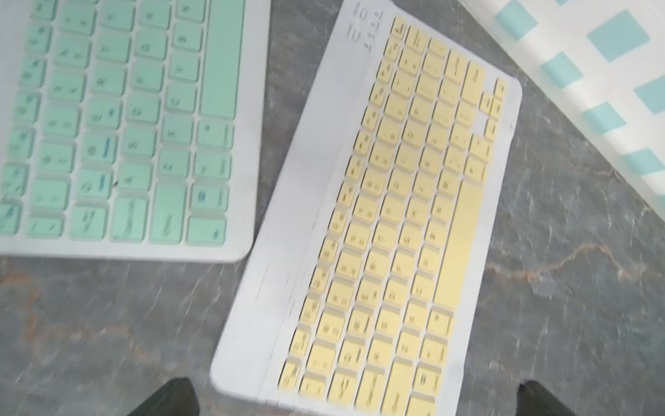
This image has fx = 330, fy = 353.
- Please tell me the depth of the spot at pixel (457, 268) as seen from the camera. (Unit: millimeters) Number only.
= 217
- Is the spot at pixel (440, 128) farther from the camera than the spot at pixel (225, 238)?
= yes
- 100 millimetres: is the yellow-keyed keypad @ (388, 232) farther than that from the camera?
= yes
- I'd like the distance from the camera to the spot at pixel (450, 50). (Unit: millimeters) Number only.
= 239
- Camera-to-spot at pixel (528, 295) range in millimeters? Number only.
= 234
